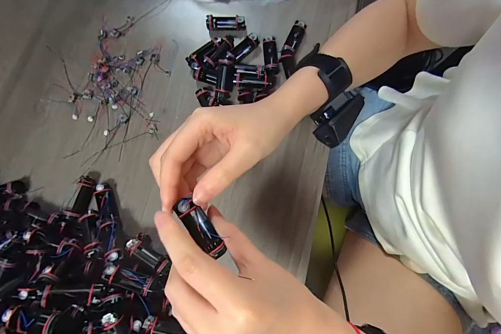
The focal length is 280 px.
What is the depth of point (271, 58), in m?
0.341
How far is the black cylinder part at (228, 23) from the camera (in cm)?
35.9
